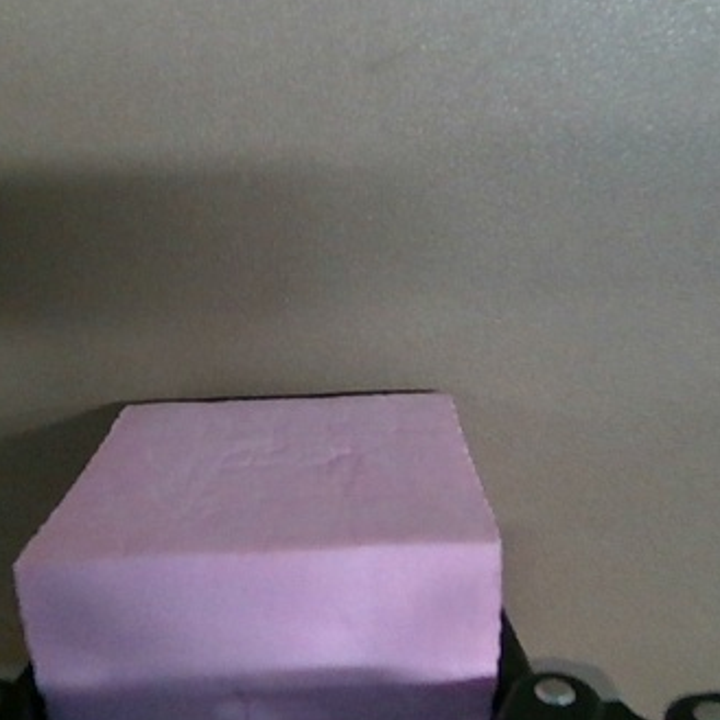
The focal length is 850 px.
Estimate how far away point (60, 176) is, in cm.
16.1
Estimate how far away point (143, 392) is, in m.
0.170
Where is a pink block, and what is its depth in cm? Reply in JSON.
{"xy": [259, 591], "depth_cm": 10.8}
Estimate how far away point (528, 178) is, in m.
0.162
